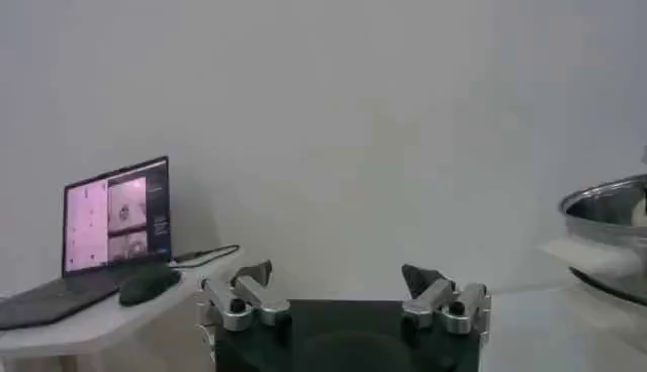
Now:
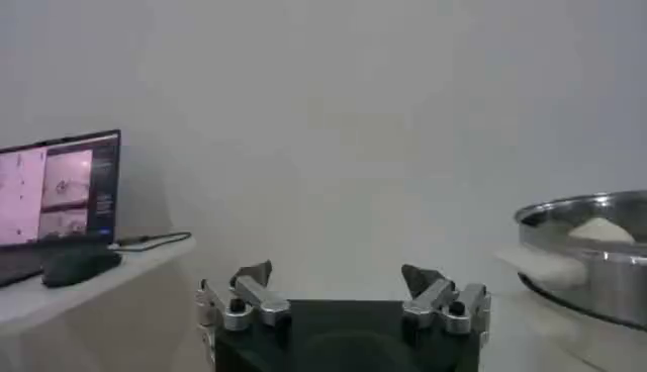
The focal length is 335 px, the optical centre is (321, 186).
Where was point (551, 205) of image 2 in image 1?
[600, 189]
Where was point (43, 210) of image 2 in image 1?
[110, 235]
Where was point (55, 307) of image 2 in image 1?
[131, 324]
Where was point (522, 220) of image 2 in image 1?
[567, 210]
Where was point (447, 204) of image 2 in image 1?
[488, 196]
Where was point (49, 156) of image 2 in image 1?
[110, 186]
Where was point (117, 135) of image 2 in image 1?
[165, 161]
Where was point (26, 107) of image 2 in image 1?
[87, 144]
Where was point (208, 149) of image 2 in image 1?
[247, 164]
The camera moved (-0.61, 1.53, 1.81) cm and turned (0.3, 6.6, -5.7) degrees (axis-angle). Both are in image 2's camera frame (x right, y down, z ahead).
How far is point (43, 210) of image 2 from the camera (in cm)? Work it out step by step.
In image 1: (110, 235)
Lens distortion: small
With the camera's turn undone = (110, 235) rotated by (-0.3, -6.6, 5.7) degrees = (47, 216)
Parallax in y = 216 - 210 = 6 px, too small to triangulate
Depth ≈ 73.7 cm
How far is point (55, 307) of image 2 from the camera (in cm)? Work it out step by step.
In image 1: (131, 324)
Lens distortion: small
With the camera's turn undone = (131, 324) rotated by (-0.3, -6.6, 5.7) degrees = (61, 314)
Parallax in y = 314 - 307 = 7 px, too small to triangulate
Depth ≈ 39.1 cm
